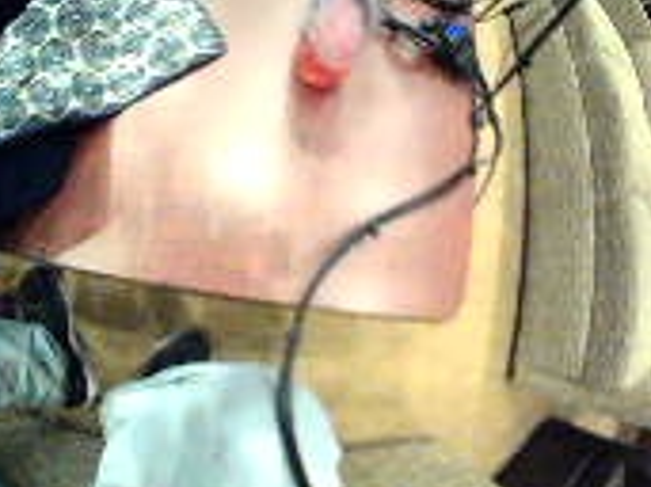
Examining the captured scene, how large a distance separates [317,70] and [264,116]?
66 millimetres

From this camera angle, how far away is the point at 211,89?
0.25 meters

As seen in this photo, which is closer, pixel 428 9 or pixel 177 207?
pixel 177 207

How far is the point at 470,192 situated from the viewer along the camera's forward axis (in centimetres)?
32.4

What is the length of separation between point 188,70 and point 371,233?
22.9cm

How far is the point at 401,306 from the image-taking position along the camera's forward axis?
28.5cm

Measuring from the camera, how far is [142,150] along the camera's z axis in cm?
22.7

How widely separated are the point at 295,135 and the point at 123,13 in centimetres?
22.3

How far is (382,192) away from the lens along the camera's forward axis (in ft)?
0.95

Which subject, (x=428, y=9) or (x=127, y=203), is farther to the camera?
(x=428, y=9)

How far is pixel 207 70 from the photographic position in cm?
24.9

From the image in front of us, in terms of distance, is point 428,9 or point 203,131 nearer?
point 203,131

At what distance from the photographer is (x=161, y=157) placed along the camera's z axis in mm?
232

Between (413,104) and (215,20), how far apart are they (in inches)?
9.02

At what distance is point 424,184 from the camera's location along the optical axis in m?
0.31

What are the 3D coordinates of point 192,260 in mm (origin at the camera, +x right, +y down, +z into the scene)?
(-105, 13, 232)

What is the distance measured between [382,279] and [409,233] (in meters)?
0.05

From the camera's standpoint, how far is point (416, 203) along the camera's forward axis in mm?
301

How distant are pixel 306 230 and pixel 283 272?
40 mm

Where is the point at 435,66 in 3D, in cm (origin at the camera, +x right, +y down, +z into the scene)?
(13.5, -21.8, 32.8)

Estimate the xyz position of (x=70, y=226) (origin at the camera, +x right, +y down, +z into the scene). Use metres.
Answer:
(-0.216, -0.014, 0.206)
